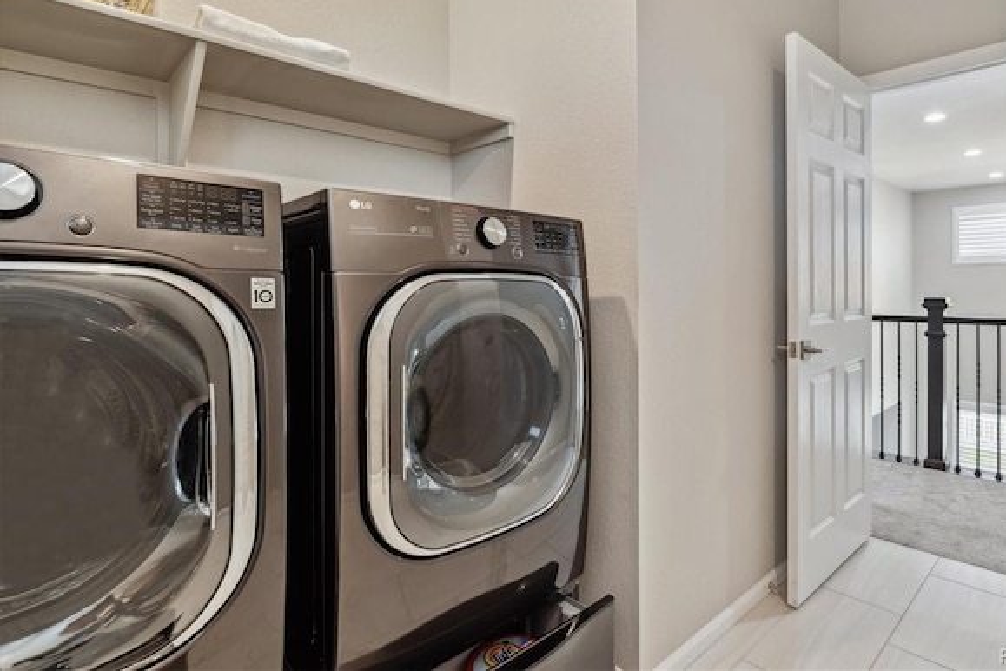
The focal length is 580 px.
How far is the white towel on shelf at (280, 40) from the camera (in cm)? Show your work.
Opposite edges: (196, 15), (350, 63)
Physical span ~ 39.6 cm
Apparent span = sqrt((350 - 196)**2 + (63 - 15)**2) = 161 px
Depth = focal length * physical span / apparent span = 580 * 39.6 / 161 = 142.7 cm
